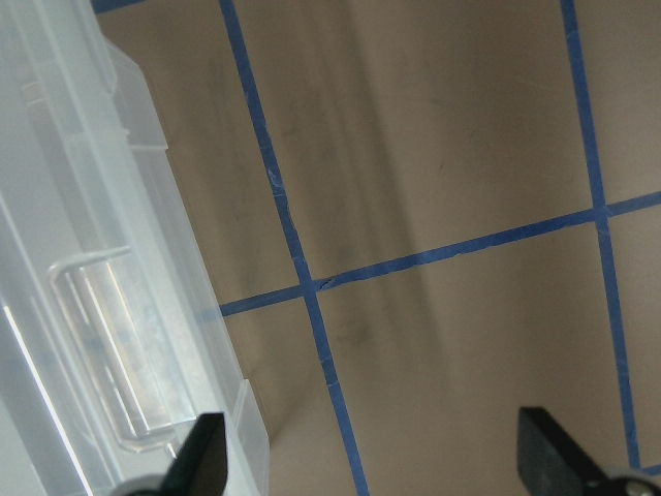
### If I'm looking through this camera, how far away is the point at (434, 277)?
382 millimetres

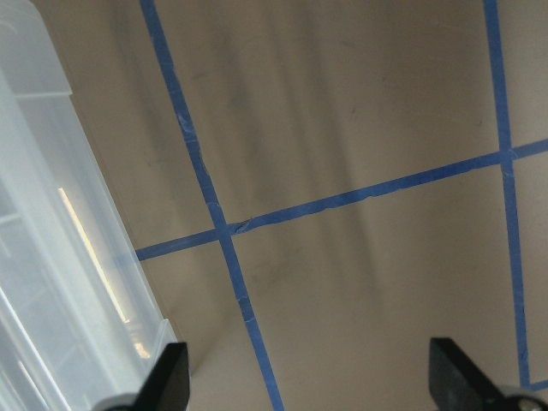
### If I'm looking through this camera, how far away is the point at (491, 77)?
302 millimetres

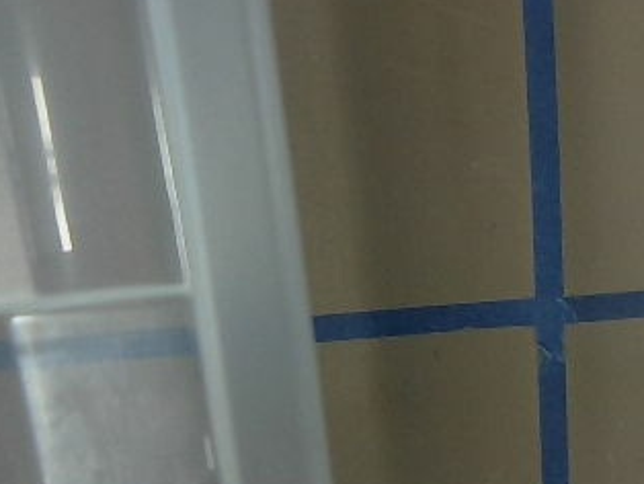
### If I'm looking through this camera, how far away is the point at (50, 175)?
322 millimetres

